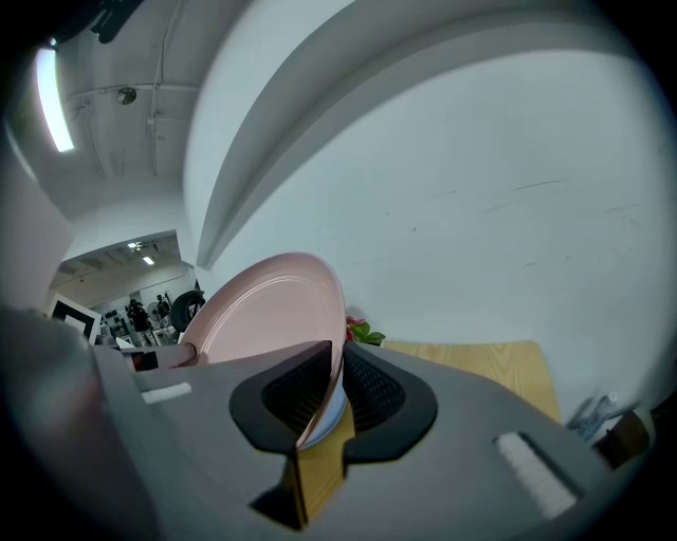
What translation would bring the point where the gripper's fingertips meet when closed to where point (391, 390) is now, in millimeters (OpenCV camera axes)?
(31, 5, -46)

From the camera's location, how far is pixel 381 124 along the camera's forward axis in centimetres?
28.4

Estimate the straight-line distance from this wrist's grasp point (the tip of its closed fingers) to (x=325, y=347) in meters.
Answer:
0.013

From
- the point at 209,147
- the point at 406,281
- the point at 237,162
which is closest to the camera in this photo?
the point at 406,281

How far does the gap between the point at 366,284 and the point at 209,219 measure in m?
1.073

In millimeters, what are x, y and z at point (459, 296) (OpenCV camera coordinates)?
(251, 66, 285)

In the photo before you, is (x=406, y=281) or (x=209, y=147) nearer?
(x=406, y=281)

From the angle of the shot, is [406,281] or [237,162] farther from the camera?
[237,162]

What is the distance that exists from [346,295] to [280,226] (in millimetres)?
369

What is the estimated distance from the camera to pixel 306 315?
14.6 cm

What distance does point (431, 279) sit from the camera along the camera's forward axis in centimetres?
31.6

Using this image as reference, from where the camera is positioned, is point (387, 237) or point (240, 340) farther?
point (387, 237)

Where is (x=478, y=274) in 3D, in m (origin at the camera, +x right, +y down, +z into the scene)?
(0.272, 0.018, 0.253)

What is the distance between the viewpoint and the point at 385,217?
34.5 cm

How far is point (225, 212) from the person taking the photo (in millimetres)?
882

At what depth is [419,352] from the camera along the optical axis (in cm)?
33.6

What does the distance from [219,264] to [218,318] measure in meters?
1.664

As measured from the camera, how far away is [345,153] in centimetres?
35.8

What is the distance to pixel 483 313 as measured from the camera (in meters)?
0.257

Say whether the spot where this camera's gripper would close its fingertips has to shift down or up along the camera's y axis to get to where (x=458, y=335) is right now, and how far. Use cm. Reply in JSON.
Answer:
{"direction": "down", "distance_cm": 10.9}

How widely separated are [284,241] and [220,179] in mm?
410

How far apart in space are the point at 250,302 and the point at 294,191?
43.5 centimetres

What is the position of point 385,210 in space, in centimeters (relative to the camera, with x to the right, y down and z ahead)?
(10.3, -12.3, 34.0)

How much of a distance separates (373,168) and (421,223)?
0.165 metres

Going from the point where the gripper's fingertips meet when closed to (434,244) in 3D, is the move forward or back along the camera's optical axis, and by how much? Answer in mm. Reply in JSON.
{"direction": "forward", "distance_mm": 189}

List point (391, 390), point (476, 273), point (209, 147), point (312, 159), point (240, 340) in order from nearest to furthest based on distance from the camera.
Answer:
point (391, 390), point (240, 340), point (476, 273), point (312, 159), point (209, 147)

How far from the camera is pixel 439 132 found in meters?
0.226
